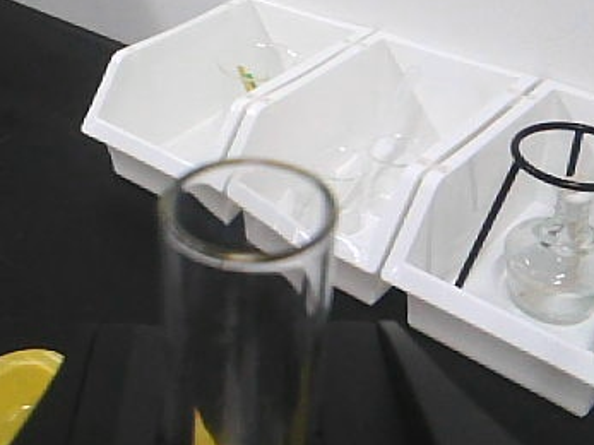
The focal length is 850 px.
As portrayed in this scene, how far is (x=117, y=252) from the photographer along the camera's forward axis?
69.1cm

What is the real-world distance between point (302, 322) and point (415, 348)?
0.089 ft

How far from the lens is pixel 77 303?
2.096 feet

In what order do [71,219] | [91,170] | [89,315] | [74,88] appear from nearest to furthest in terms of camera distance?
[89,315] → [71,219] → [91,170] → [74,88]

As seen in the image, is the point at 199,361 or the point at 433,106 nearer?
the point at 199,361

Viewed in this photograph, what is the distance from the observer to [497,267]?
25.15 inches

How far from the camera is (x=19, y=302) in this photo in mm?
638

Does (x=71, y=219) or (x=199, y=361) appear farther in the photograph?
(x=71, y=219)

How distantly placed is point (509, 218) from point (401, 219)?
3.35 inches

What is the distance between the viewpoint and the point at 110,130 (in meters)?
0.722

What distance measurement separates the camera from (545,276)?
2.061 feet

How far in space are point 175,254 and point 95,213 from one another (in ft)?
2.182

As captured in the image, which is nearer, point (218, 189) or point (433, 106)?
point (218, 189)

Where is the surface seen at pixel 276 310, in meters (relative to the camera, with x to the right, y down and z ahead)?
(-0.002, 0.009, 0.086)

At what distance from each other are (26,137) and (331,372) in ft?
2.548

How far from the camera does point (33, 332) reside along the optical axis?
0.615 meters

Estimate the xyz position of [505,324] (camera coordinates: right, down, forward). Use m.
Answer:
(0.129, 0.063, 0.546)

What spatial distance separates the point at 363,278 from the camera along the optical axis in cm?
63.3

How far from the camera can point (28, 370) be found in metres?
0.551

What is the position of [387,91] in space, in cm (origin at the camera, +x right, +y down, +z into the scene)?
(8.3, -12.0, 77.4)

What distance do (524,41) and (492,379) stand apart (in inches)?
10.97

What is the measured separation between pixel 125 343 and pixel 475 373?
0.511 metres

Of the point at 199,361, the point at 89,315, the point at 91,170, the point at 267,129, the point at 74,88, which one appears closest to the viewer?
the point at 199,361
